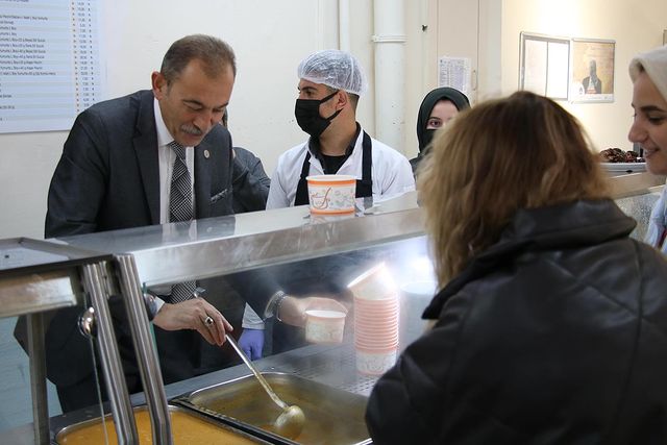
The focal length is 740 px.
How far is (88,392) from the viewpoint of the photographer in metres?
1.61

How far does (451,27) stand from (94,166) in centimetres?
335

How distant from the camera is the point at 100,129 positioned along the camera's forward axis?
2.23 m

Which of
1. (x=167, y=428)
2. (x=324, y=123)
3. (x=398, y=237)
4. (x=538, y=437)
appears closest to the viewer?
(x=538, y=437)

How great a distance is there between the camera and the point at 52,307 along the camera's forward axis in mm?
1191

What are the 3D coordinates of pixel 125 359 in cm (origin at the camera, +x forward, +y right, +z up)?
(133, -37, -24)

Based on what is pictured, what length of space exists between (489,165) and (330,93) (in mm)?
2071

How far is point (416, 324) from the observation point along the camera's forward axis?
2020 millimetres

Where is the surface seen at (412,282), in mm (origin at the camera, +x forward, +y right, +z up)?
(2066, 218, -168)

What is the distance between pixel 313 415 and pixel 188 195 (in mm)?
826

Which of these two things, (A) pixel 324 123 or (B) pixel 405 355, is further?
(A) pixel 324 123

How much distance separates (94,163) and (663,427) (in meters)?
1.70

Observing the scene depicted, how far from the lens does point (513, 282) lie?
1061 mm

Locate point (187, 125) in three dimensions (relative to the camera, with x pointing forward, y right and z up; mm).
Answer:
(2266, -446, 295)

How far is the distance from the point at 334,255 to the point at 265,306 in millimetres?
260

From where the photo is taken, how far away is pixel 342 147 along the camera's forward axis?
3178 millimetres

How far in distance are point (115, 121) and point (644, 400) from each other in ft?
5.71

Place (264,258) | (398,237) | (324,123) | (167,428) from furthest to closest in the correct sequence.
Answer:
(324,123), (398,237), (264,258), (167,428)

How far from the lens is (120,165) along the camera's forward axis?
221cm

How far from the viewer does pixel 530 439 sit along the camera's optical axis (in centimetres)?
105

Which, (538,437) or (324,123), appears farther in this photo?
(324,123)

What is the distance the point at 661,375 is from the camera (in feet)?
3.48

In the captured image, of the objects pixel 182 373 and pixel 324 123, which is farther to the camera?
pixel 324 123
